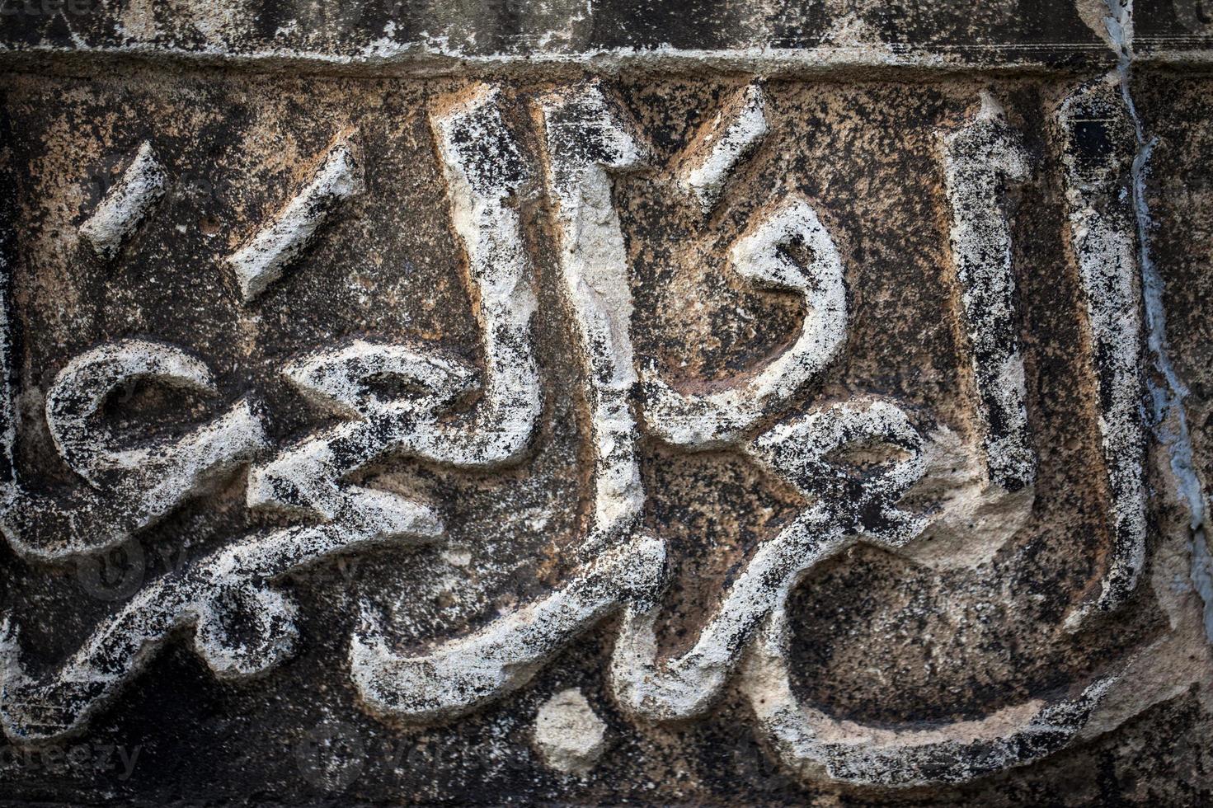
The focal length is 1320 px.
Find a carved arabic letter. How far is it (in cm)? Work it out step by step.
Pixel: (779, 555)
Opposite edges: (633, 712), (903, 414)
Apparent span = sqrt((903 - 633)^2 + (712 - 414)^2) = 402 px
Actual span: about 14.0 cm
Depth = focal length * actual span / apparent span = 1320 * 14.0 / 402 = 46.0 cm
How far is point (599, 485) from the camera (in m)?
0.46
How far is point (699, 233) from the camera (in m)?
0.46
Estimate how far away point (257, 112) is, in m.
0.46
